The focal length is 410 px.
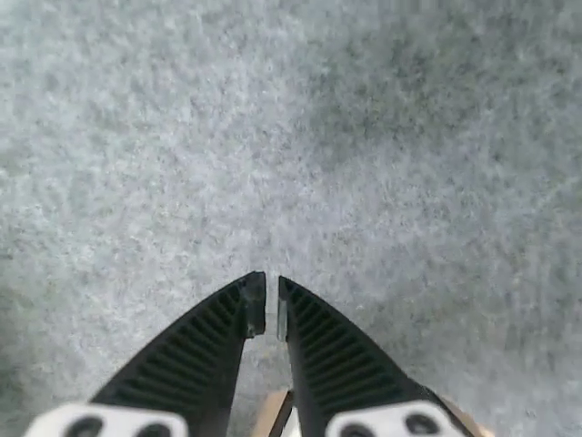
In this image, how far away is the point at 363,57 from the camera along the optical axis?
0.16 meters

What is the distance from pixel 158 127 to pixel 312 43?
0.229 feet

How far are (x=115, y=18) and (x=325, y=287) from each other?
13.9 centimetres

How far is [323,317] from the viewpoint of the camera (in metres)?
0.11

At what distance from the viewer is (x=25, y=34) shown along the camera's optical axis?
0.513 ft

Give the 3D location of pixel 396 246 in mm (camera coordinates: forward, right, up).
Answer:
(183, 43, -12)

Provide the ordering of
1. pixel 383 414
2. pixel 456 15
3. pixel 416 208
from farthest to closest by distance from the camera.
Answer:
pixel 416 208, pixel 456 15, pixel 383 414

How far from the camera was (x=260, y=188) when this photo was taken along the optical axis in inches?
6.92

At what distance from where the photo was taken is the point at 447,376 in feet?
0.68

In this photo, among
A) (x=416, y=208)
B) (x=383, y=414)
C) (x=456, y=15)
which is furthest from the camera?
(x=416, y=208)

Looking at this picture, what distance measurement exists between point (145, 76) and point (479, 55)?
0.13 meters

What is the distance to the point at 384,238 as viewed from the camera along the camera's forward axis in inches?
7.16

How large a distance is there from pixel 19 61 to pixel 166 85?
58 mm

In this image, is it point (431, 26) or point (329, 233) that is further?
point (329, 233)

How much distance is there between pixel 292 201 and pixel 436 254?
0.07m

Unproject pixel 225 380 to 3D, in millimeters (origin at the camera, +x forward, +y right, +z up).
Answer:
(93, -17, -36)

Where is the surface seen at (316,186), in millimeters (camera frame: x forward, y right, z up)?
(175, 7, 14)

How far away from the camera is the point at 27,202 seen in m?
0.18

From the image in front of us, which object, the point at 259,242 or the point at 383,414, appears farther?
the point at 259,242

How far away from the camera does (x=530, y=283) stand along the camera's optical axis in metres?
0.19

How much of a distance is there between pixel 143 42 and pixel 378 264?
133mm

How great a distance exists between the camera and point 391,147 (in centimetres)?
16.8

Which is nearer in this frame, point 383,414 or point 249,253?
point 383,414
